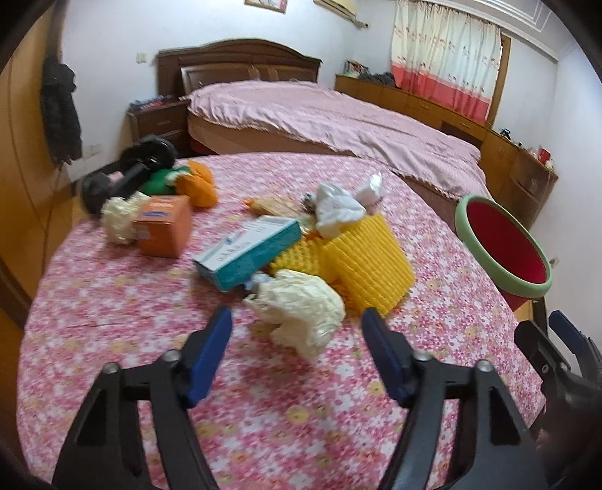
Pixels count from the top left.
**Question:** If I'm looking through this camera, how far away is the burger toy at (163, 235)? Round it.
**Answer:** This photo doesn't show any burger toy.

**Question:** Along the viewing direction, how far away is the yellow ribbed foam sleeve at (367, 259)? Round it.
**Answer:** It's roughly 18 cm from the lens.

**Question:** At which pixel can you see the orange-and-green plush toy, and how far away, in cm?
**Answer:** (188, 183), 24 cm

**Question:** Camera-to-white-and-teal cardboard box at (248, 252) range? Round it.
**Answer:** Approximately 17 cm.

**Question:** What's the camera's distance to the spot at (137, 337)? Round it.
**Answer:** Close to 14 cm.

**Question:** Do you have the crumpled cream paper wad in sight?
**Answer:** Yes

